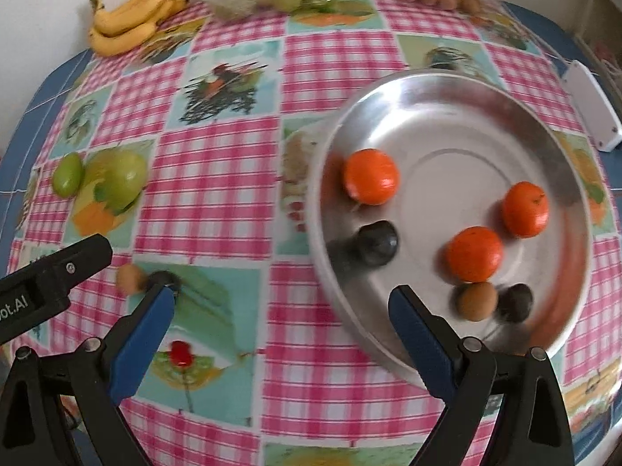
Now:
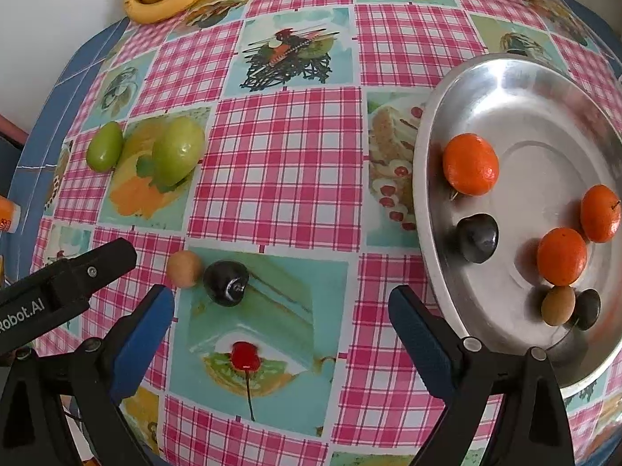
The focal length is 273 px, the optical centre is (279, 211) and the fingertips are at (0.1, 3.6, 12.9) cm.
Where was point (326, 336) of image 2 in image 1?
[245, 334]
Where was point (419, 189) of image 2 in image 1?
[311, 204]
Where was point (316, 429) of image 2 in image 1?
[245, 419]
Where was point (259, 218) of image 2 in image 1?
[190, 235]
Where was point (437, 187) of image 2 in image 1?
[340, 200]
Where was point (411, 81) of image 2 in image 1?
[326, 105]
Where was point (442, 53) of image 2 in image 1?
[362, 76]
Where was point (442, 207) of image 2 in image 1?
[343, 217]
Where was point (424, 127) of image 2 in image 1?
[319, 148]
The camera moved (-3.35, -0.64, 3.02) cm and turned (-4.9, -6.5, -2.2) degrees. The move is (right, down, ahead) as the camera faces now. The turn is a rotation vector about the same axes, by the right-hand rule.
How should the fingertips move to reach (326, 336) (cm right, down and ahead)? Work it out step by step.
Same point in image 1: (245, 334)
Lens distortion: too large to triangulate
Estimated depth ~ 14.7 cm
Right of the camera ~ 2.8 cm
Down from the camera ~ 7.3 cm
From the fingertips = (right, down, depth) - fingertips = (2.8, 7.3, 14.7) - (0.1, 3.6, 12.9) = (2.7, 3.7, 1.8) cm
Between the fingers? no
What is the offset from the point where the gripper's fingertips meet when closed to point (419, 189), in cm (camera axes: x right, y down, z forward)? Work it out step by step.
Same point in image 1: (311, 204)
Lens distortion: too large to triangulate
Estimated depth ~ 12.4 cm
Right of the camera ~ 7.1 cm
Down from the camera ~ -1.1 cm
From the fingertips = (right, down, depth) - fingertips = (7.1, -1.1, 12.4) - (0.1, 3.6, 12.9) = (7.0, -4.7, -0.5) cm
Between the fingers? no
